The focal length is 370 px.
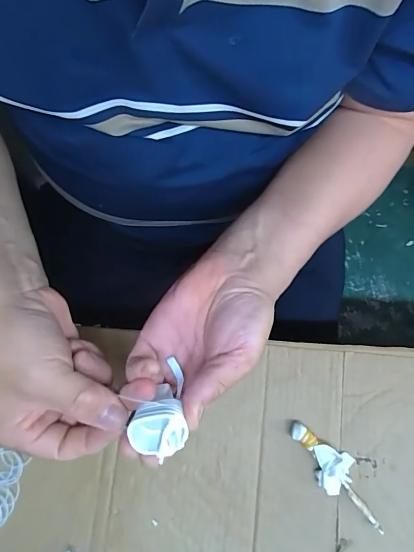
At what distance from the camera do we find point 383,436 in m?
0.32

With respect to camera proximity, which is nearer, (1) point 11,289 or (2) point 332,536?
(1) point 11,289

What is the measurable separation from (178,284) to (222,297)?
37 mm

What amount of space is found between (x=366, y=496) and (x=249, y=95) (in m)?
0.35

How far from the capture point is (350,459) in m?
0.32

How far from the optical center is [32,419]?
0.800ft

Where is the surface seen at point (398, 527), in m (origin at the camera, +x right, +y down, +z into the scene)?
(0.163, 0.213, 0.300)

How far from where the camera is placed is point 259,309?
266 mm

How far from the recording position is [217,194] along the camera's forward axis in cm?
36.8

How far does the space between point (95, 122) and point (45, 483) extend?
322 mm

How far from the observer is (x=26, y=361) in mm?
228

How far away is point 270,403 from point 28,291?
225 mm

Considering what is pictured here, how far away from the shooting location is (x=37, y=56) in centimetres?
25.7

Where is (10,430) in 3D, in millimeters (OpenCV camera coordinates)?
(-125, 99, 240)

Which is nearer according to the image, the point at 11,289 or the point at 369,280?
the point at 11,289

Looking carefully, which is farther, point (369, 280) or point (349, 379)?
point (369, 280)

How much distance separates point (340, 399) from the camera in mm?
330

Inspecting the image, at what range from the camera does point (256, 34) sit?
24.6 cm

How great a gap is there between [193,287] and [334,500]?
225mm

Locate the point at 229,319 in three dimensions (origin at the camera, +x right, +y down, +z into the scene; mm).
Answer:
(17, 31, 260)

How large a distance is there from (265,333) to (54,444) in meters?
0.16

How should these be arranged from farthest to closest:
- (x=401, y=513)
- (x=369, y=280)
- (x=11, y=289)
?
(x=369, y=280) > (x=401, y=513) > (x=11, y=289)

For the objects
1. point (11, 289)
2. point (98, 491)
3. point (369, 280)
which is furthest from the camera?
point (369, 280)
